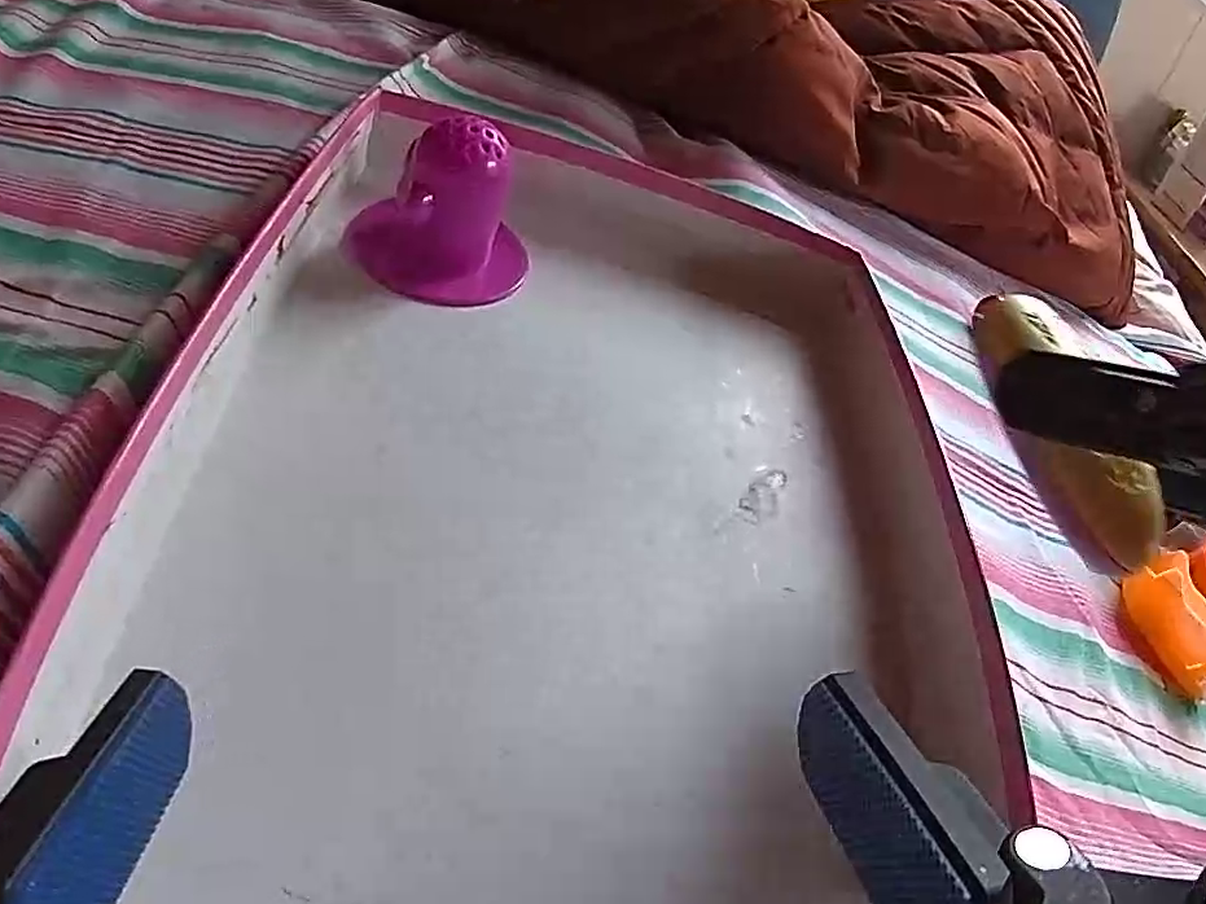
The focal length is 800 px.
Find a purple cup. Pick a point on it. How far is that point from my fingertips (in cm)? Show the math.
Where the fingertips would meet: at (490, 657), depth ≈ 13.1 cm
Purple cup: at (442, 216), depth ≈ 22.1 cm
Ahead = object depth - fingertip depth = 22.1 - 13.1 = 9.0 cm
Right of the fingertips ≈ -1.4 cm
Down from the fingertips ≈ -10.1 cm
Distance = √(ahead² + right² + down²) = √(9.0² + (-1.4)² + (-10.1)²) = 13.6 cm
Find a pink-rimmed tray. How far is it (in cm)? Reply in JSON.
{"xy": [926, 438], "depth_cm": 20.4}
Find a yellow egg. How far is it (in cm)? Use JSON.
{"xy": [1097, 497], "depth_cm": 13.3}
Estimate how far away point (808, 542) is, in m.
0.202
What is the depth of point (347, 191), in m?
0.247
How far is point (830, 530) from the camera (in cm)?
20.7
